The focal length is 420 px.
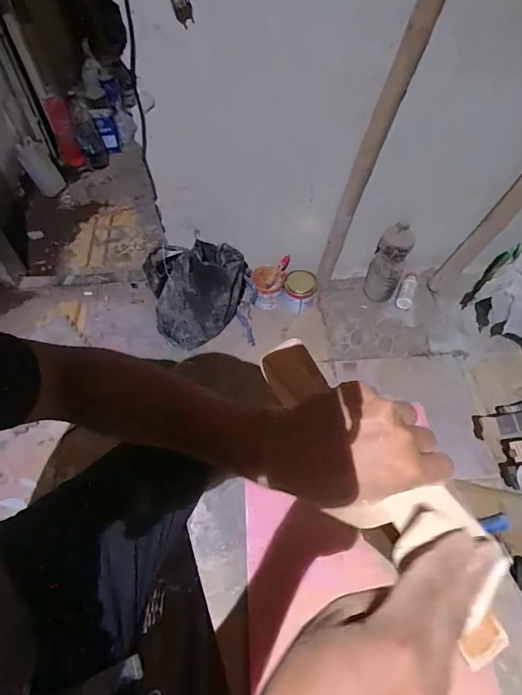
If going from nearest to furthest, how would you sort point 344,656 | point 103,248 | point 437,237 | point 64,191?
point 344,656 < point 437,237 < point 103,248 < point 64,191

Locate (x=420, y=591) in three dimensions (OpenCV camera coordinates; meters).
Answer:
(0.093, 0.142, 0.247)

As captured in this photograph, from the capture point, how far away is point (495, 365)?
1300 millimetres

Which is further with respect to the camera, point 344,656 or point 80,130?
point 80,130

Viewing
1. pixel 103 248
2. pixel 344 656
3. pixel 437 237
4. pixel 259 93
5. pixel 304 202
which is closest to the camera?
pixel 344 656

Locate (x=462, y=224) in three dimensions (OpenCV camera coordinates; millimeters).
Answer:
(633, -388, 1322)

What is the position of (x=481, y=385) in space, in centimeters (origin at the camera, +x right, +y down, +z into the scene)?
(66.0, 11.4, 126.1)

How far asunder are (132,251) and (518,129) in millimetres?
1264

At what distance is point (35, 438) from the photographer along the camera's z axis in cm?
117.8

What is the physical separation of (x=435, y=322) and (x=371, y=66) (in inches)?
32.87

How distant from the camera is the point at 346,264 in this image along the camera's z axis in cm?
145.5

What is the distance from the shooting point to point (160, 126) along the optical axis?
1052 millimetres

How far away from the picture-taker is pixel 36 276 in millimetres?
1433

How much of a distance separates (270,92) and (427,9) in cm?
33.2

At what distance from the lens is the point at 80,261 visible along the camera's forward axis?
5.087ft

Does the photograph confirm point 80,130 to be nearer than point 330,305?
No

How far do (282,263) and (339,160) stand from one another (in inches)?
14.53

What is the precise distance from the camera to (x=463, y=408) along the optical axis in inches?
48.33

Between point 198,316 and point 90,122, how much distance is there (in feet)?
3.24

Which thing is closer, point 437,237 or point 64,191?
point 437,237

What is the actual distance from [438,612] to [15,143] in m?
1.94

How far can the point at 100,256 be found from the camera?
1.52m

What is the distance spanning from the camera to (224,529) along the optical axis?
0.69 meters
